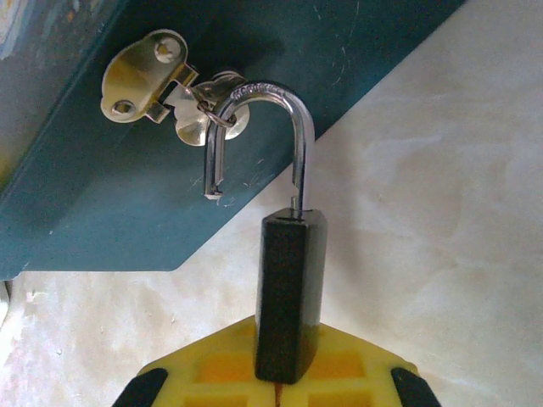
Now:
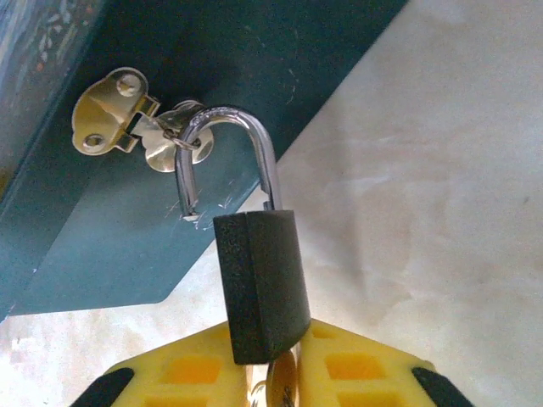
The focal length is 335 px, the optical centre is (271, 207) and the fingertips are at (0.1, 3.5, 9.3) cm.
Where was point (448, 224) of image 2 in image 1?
[506, 189]
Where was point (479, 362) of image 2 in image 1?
[532, 336]
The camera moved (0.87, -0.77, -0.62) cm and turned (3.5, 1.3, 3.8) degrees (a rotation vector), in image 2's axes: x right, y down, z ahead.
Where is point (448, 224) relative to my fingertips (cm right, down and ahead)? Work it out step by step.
Same point in image 1: (506, 189)
Lens distortion: small
Without the rotation = (506, 189) rotated by (-3.5, -1.3, -3.8) degrees = (493, 195)
Shift in x = 493 − 448 = 45 px
Pixels from centre = 493 − 271 = 222 px
Depth = (focal length × move right − pixels from centre × move ahead) ÷ shift = (335 × 0.87 − 222 × (-0.62)) ÷ 45 = (291.45 − (-137.64)) ÷ 45 = 429.09 ÷ 45 = 9.5 cm
Right of the camera = (x − centre x) × depth ÷ focal length = (448 − 271) × 9.5 ÷ 335 = 5.0 cm
Down from the camera = (y − centre y) × depth ÷ focal length = (224 − 207) × 9.5 ÷ 335 = 0.5 cm
Offset = (right, down, depth) − fingertips = (5.0, 0.5, 9.5) − (0.1, 3.5, 9.3) = (4.9, -3.0, 0.2) cm
Between the fingers? no
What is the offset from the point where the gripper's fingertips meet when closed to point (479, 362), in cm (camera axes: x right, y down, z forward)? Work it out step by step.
Same point in image 1: (532, 336)
Lens distortion: small
Without the rotation = (532, 336) rotated by (-3.5, -1.3, -3.8) degrees = (535, 340)
Shift in x = 535 − 479 = 56 px
Pixels from centre = 535 − 271 = 264 px
Depth = (focal length × move right − pixels from centre × move ahead) ÷ shift = (335 × 0.87 − 264 × (-0.62)) ÷ 56 = (291.45 − (-163.68)) ÷ 56 = 455.13 ÷ 56 = 8.1 cm
Right of the camera = (x − centre x) × depth ÷ focal length = (479 − 271) × 8.1 ÷ 335 = 5.0 cm
Down from the camera = (y − centre y) × depth ÷ focal length = (362 − 207) × 8.1 ÷ 335 = 3.7 cm
Offset = (right, down, depth) − fingertips = (5.0, 3.7, 8.1) − (0.1, 3.5, 9.3) = (4.9, 0.2, -1.2) cm
Between the fingers? no
